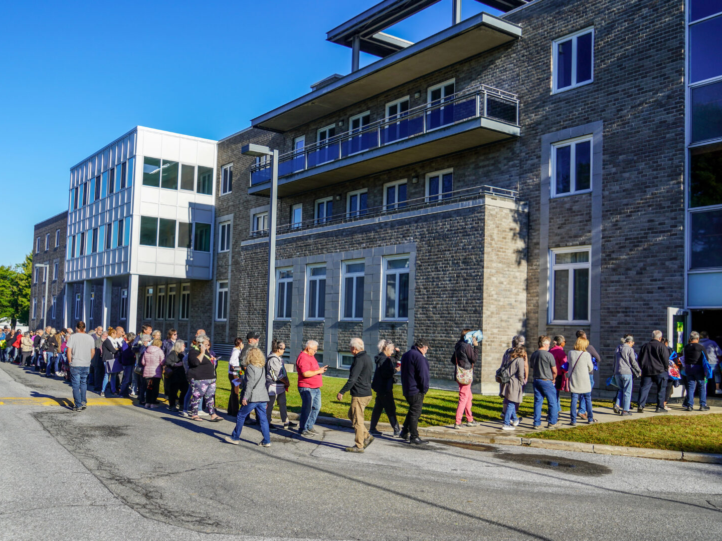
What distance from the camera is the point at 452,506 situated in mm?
7119

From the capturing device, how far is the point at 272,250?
16.5 metres

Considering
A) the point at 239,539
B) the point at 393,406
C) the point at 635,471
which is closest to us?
the point at 239,539

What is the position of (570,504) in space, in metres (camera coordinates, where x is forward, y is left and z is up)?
(7.35, -2.27, -2.53)

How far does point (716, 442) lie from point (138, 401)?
12.4 meters

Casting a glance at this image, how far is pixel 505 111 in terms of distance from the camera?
2057 cm

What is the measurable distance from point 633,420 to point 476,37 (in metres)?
13.0

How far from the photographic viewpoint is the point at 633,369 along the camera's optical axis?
1392cm

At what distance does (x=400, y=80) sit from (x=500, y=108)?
18.3 feet

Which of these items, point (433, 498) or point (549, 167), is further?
point (549, 167)

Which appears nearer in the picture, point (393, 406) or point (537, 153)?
point (393, 406)

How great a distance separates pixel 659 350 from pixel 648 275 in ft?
11.0

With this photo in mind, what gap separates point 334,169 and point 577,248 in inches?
402

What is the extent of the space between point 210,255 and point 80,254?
10.4 m

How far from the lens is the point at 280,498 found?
7.32 metres

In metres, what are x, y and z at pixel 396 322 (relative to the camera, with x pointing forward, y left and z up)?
(21.55, -1.12, -1.66)

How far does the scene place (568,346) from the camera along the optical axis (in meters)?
18.7

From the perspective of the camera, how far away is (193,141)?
118 feet

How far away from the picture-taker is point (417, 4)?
80.9 ft

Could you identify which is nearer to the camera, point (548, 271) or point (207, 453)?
point (207, 453)

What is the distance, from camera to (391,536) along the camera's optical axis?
5.94 meters

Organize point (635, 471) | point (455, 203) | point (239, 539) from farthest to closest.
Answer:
point (455, 203)
point (635, 471)
point (239, 539)

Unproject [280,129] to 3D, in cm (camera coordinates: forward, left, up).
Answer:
(3188, 378, 660)
